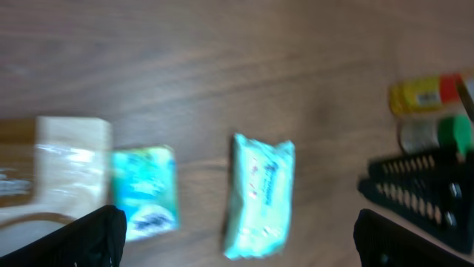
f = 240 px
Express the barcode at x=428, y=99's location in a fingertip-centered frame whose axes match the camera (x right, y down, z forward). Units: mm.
319, -92, 302

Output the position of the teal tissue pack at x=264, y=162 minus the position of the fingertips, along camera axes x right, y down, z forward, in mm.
29, -3, 168

